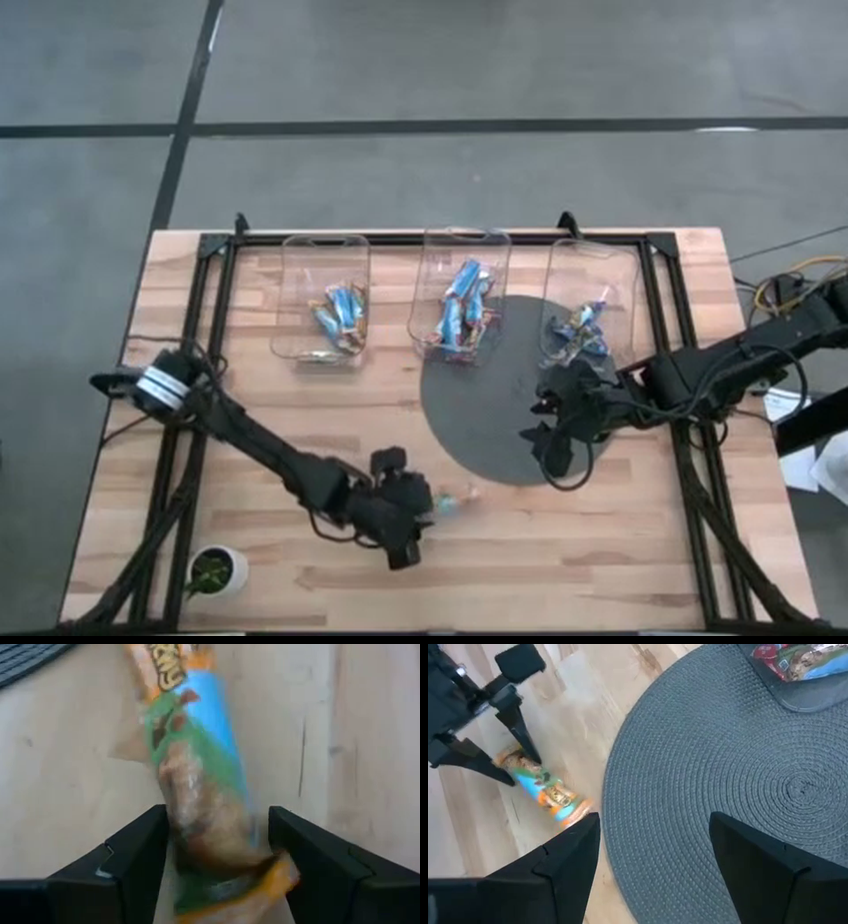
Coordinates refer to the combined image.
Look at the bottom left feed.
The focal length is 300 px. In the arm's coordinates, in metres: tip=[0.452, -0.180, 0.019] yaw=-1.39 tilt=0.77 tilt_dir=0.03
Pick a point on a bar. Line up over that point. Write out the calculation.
Bar: pixel (202, 764)
Going straight down, the gripper lands at: (217, 818)
Gap right in the picture ≈ -0.009 m
Gap up in the picture ≈ 0.012 m
Picture right, in the arm's axes = (cos(yaw), sin(yaw)) = (cos(-1.39), sin(-1.39)) = (0.180, -0.984)
Picture up, in the arm's axes = (-sin(yaw), cos(yaw)) = (0.984, 0.180)
Move = gap right × picture right + gap up × picture up = -0.009 × (0.180, -0.984) + 0.012 × (0.984, 0.180) = (0.010, 0.011) m
Goal = tip + move = (0.452, -0.180) + (0.010, 0.011) = (0.462, -0.169) m
Length of the move = √(0.010² + 0.011²) = 0.015 m
Lined up before moving (within 0.02 m)? 0.015 < 0.02, so yes
